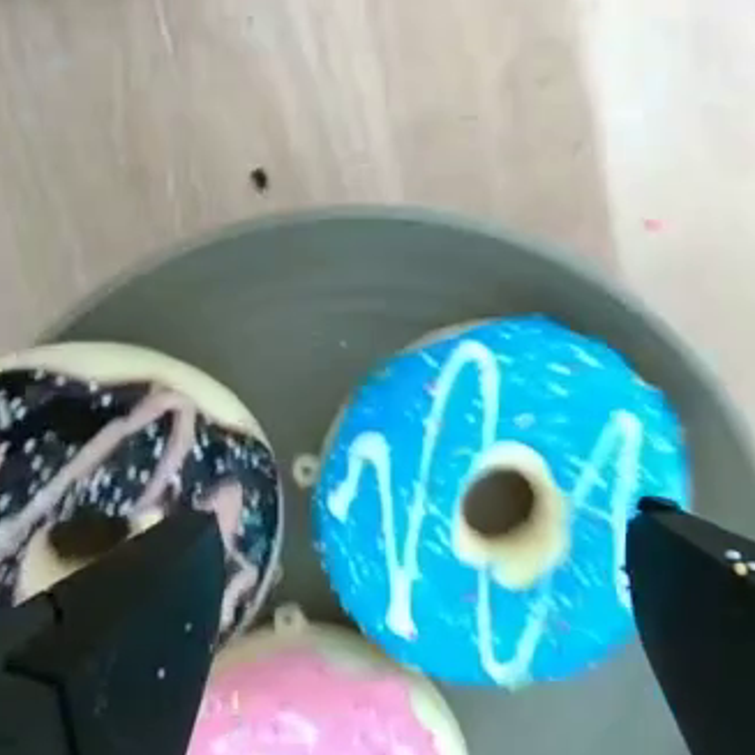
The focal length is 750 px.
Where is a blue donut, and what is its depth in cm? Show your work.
Position in the image: (511, 395)
Edges: (425, 673), (567, 329)
Apparent size = √((567 − 425)² + (673 − 329)²) = 372 px
Physical size ≈ 7.3 cm
Distance from the camera = focal length × physical size ÷ apparent size = 750 × 7.3 ÷ 372 = 14.7 cm
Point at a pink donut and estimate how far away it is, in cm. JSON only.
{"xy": [326, 728], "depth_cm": 15.4}
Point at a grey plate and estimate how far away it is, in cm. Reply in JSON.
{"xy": [294, 298], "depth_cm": 16.5}
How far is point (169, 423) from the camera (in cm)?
13.4
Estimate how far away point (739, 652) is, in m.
0.075
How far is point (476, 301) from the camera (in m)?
0.165
